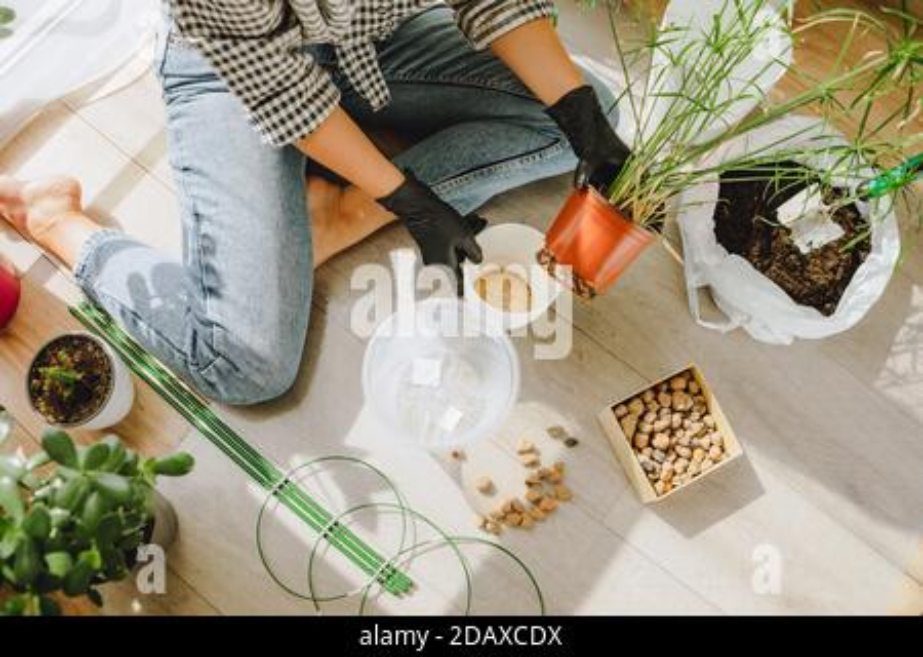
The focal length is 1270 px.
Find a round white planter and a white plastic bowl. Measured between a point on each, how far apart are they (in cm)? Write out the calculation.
Round white planter: pixel (515, 261), depth ≈ 173.4 cm
White plastic bowl: pixel (439, 376), depth ≈ 171.3 cm
Offset across the image ≈ 18.7 cm
Depth offset = 173.4 - 171.3 = 2.1 cm
Total distance = sqrt(offset across the image^2 + depth offset^2) = sqrt(18.7^2 + 2.1^2) = 18.8 cm
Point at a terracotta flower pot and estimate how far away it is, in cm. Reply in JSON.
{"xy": [595, 239], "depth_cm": 157.9}
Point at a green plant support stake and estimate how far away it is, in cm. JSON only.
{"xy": [238, 450], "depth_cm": 168.8}
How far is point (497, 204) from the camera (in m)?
1.80
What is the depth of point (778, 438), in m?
1.73
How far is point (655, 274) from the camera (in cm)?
178.1
